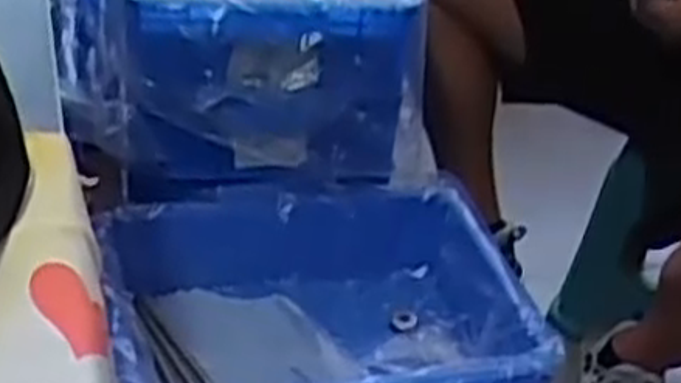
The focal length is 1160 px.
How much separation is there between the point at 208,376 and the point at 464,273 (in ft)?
0.970

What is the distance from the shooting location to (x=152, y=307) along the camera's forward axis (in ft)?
4.065

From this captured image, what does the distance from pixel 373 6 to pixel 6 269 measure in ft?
2.669

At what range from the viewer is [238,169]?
125.3 centimetres

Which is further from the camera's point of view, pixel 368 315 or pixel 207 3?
pixel 368 315

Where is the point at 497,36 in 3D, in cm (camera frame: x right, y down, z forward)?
(21.9, -21.6, 162.6)

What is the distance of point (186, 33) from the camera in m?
1.170

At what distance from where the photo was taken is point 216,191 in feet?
4.074

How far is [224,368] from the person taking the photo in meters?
1.177

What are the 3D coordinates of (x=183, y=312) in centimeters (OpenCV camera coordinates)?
(-16.6, 12.8, 123.2)

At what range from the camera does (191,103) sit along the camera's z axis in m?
1.213

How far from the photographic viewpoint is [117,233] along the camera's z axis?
121.0 centimetres

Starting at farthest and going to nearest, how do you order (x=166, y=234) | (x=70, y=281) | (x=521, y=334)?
(x=166, y=234)
(x=521, y=334)
(x=70, y=281)

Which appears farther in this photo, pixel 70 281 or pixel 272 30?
pixel 272 30

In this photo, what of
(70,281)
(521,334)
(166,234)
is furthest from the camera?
(166,234)

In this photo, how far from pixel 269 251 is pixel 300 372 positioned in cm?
14.8

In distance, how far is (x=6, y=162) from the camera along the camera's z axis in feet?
1.526

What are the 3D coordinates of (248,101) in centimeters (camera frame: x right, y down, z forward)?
(-9.5, -9.4, 122.2)

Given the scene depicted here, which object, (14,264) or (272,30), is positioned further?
(272,30)

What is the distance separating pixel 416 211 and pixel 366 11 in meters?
0.230

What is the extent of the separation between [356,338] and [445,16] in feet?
1.612

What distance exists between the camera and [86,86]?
122.1cm

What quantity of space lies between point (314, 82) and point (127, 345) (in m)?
0.344
